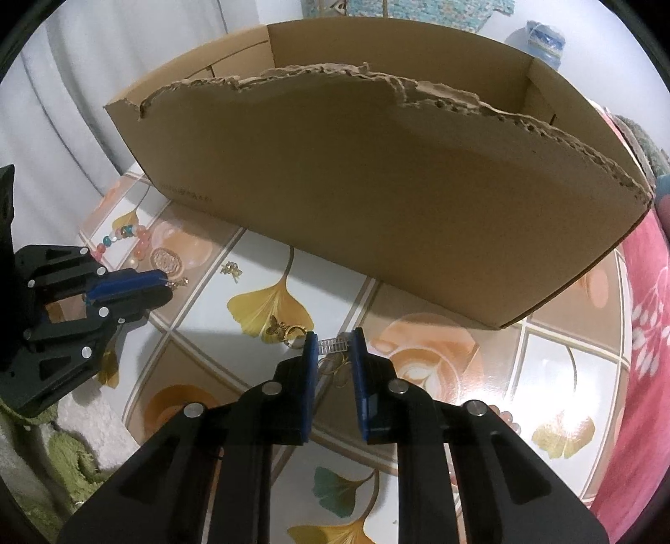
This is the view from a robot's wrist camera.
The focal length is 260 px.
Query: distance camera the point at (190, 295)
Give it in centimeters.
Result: Approximately 14.7 cm.
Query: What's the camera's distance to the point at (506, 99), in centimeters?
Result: I'd estimate 16.0 cm.
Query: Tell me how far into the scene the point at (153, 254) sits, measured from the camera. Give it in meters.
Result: Looks like 0.166 m.
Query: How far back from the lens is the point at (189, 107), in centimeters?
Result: The depth is 7.8 cm.
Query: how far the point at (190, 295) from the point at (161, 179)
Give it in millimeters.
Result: Around 99 mm.
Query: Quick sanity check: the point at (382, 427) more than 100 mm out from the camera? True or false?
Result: False
